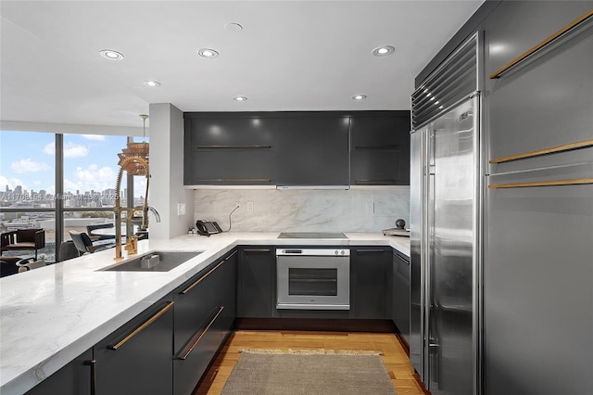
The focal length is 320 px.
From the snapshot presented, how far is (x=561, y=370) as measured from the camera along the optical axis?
3.26 ft

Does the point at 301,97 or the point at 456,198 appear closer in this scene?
the point at 456,198

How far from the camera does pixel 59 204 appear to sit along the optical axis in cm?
528

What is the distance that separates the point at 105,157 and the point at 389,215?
4.76 metres

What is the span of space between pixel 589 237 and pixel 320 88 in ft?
7.20

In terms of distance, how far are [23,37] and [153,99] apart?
3.32 feet

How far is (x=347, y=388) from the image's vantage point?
2.25 m

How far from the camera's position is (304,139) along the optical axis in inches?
136

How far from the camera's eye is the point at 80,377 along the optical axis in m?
0.98

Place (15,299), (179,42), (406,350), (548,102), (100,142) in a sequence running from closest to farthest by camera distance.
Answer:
(548,102), (15,299), (179,42), (406,350), (100,142)

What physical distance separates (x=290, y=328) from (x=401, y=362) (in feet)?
3.68

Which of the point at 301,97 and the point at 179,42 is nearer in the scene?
the point at 179,42

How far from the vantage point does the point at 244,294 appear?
10.4 ft

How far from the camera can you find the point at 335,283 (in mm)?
3137

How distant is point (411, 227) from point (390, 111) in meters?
1.56

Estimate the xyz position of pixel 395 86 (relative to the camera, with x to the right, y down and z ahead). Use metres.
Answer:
(0.83, -0.93, 2.68)

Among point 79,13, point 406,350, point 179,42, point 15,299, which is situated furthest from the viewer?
point 406,350

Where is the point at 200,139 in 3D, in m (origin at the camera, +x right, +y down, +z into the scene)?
(-1.05, -0.63, 3.48)

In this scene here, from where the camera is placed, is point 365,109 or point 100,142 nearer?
point 365,109

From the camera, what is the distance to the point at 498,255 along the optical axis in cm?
134

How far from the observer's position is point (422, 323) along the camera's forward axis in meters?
2.14

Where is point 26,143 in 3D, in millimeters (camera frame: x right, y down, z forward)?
(-4296, -862, 5059)

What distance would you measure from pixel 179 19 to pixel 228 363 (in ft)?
8.10
